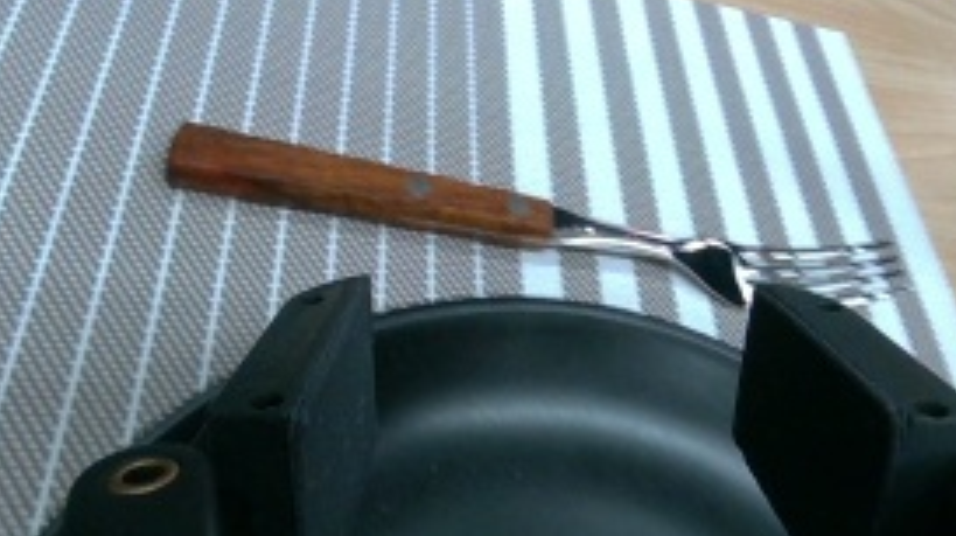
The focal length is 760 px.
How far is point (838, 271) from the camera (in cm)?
24.0
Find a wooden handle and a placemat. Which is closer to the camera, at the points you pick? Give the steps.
Wooden handle: at (260, 169), depth ≈ 19.1 cm
Placemat: at (50, 292), depth ≈ 17.0 cm
Depths: 17.0 < 19.1
Closer to the camera: placemat
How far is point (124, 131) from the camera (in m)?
0.197
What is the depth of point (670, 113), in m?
0.258
